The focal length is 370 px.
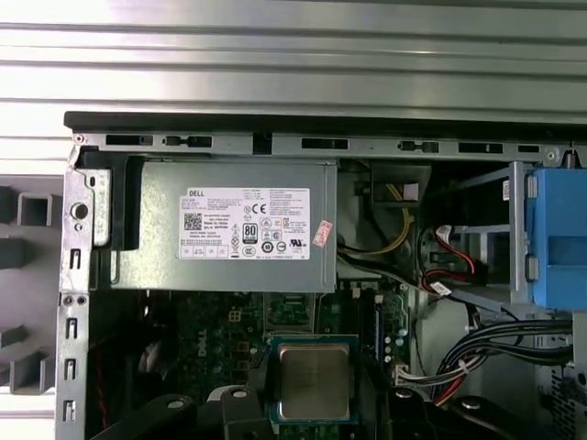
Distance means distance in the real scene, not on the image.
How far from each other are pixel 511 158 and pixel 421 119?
0.196 feet

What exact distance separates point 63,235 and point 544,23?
0.493 m

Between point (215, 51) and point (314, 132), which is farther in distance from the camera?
point (215, 51)

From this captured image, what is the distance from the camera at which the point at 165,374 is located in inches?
11.59

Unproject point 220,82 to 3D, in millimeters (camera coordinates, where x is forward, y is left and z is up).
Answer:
(379, 75, 149)

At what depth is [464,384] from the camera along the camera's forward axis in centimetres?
37.4

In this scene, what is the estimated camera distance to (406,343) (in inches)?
14.07

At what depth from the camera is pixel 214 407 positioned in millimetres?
106

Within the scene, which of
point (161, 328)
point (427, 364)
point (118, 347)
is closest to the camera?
point (118, 347)

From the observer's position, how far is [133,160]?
211 mm

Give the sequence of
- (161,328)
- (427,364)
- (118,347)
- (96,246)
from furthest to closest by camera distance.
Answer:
(427,364)
(161,328)
(118,347)
(96,246)

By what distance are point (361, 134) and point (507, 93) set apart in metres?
0.274

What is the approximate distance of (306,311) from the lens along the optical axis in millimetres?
356

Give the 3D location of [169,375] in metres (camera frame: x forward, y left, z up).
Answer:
(0.298, 0.101, -0.124)

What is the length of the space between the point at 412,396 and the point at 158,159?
0.182 metres

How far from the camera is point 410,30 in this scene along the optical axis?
384 millimetres

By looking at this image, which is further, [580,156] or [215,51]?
[215,51]

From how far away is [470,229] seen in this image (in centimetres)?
27.6

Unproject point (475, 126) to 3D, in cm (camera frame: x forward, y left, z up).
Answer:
(20.8, -10.6, 5.7)

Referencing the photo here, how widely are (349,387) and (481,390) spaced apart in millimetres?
305

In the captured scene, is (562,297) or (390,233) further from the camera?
(390,233)

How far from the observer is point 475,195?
0.885ft

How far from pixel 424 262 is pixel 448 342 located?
87 millimetres
